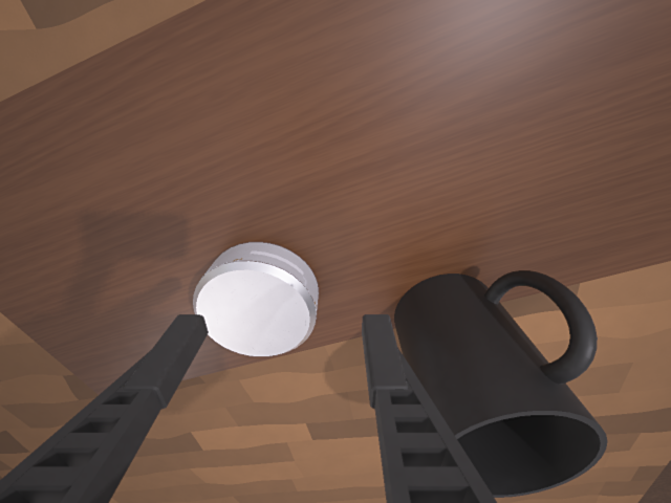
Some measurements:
Tell me the distance from the camera to the mug located at column 503, row 379.
13 cm.

Using depth, how far is pixel column 440, row 84 from the mug located at column 503, row 379?
Close to 16 cm.

Tell me the distance from the viewpoint to pixel column 307, row 220.
The depth is 19 cm.

Please tell me whether pixel column 440, row 84 or the can located at column 258, row 300 is farther from the camera.
I think the can located at column 258, row 300.

